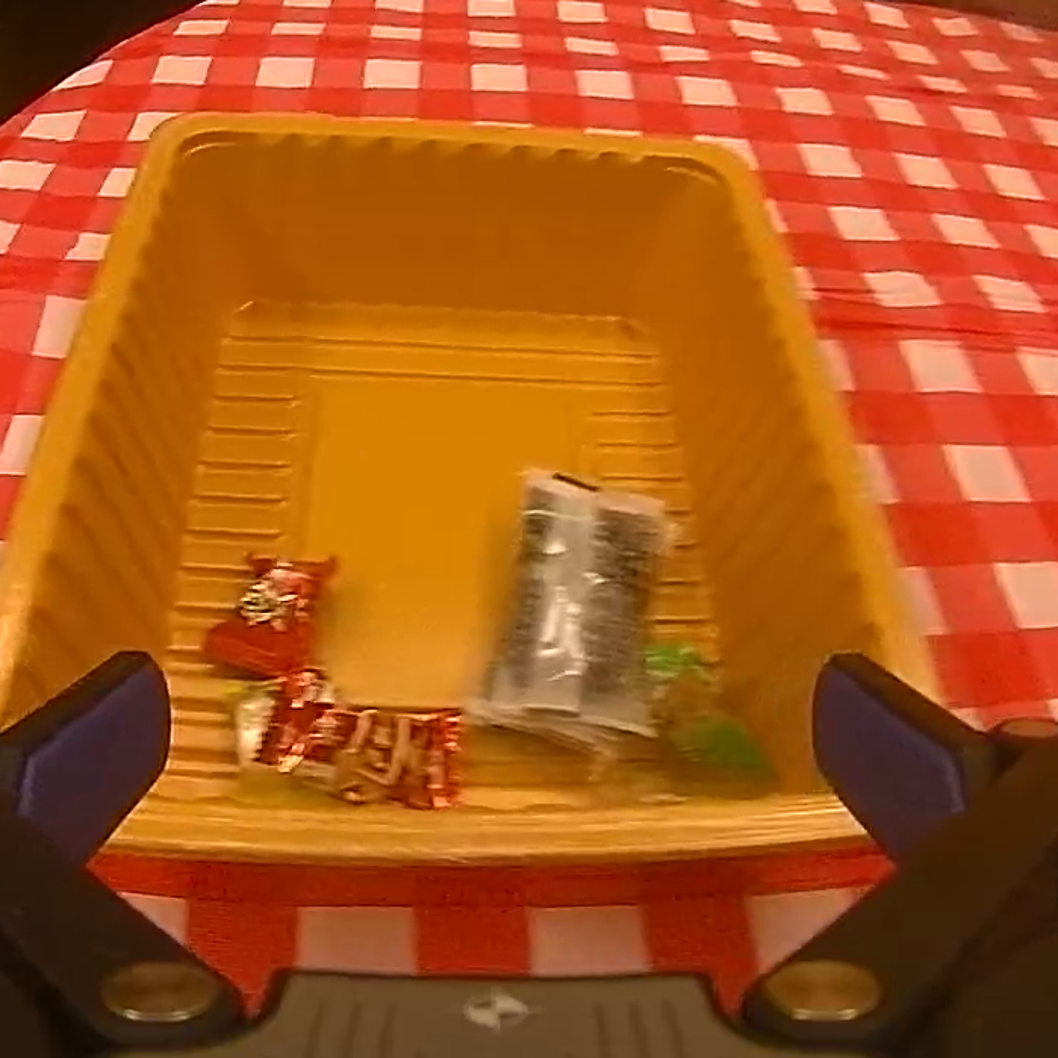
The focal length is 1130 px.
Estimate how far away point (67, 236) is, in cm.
43.0
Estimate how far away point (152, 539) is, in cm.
30.3
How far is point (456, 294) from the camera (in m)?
0.416
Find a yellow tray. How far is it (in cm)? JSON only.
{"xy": [341, 327], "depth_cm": 40.6}
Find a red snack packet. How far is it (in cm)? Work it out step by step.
Pixel: (265, 641)
Edges: (251, 674), (280, 559)
Size in pixels = √((280 - 251)² + (674 - 559)²) = 119 px
Actual size ≈ 3.3 cm
Distance = focal length · actual size / size in pixels = 1130 · 3.3 / 119 = 31.3 cm
